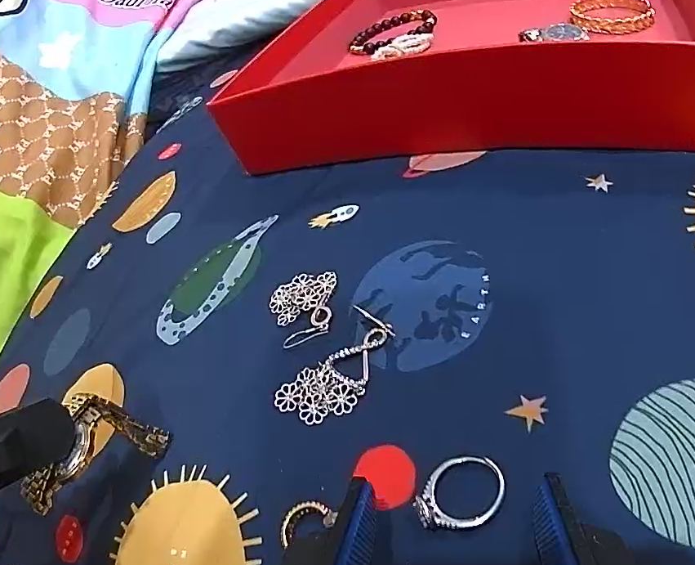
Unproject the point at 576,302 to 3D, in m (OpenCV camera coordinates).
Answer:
(0.069, 0.005, 0.143)

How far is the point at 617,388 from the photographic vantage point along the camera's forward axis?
0.395 feet

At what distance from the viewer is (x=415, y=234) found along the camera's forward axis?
7.43 inches

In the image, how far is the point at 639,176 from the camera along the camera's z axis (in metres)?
0.165

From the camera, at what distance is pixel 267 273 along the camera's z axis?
20.9 centimetres

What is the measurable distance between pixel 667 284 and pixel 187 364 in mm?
176

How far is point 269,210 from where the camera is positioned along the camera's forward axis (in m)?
0.240

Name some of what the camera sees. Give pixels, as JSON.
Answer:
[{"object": "silver ring", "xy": [461, 495]}]

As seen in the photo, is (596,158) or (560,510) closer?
(560,510)

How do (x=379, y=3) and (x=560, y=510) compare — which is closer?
(x=560, y=510)

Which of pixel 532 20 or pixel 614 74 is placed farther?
pixel 532 20

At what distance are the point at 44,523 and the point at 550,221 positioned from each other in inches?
9.49

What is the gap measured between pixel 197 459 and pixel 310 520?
0.052m

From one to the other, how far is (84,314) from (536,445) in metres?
0.246

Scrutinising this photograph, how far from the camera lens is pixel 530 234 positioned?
167 millimetres

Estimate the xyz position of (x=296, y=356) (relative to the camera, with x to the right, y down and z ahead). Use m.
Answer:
(-0.018, 0.025, 0.174)

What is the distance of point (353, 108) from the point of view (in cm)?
21.2

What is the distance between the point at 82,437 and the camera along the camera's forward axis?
0.456 ft
